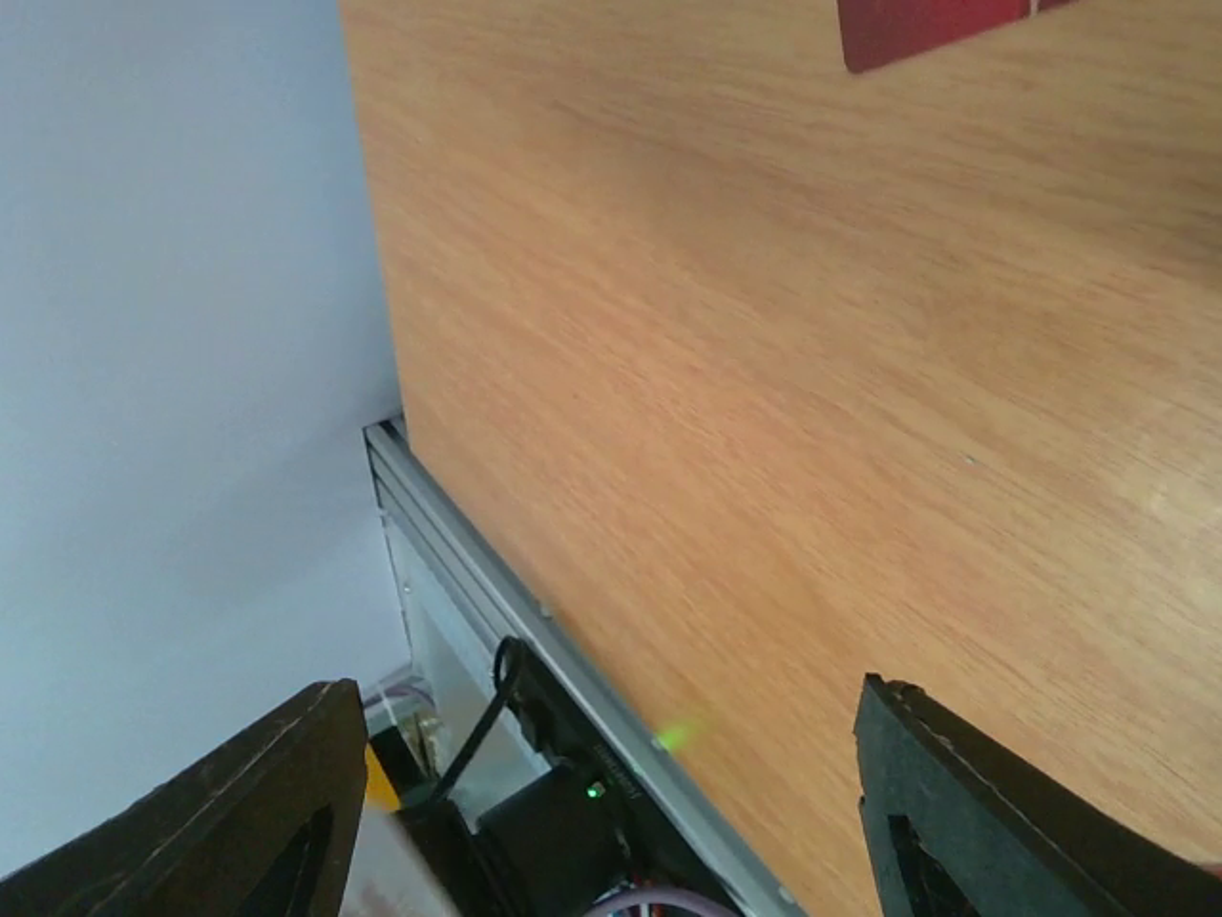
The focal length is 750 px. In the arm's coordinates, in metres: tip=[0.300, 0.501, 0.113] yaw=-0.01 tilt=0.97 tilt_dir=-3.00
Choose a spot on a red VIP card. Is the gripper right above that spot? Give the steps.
Red VIP card: pixel (881, 29)
Where the gripper would land: (1033, 473)
Gap right in the picture ≈ -0.049 m
Gap up in the picture ≈ 0.071 m
Picture right, in the arm's axes = (cos(yaw), sin(yaw)) = (cos(-0.01), sin(-0.01)) = (1.000, -0.010)
Picture up, in the arm's axes = (-sin(yaw), cos(yaw)) = (0.010, 1.000)
Move = gap right · picture right + gap up · picture up = -0.049 · (1.000, -0.010) + 0.071 · (0.010, 1.000) = (-0.048, 0.071) m
New position = tip + move = (0.300, 0.501) + (-0.048, 0.071) = (0.252, 0.572) m
Distance to move = √((-0.048)² + 0.071²) = 0.086 m
Lined up (within 0.02 m)? 0.086 ≥ 0.02, so no
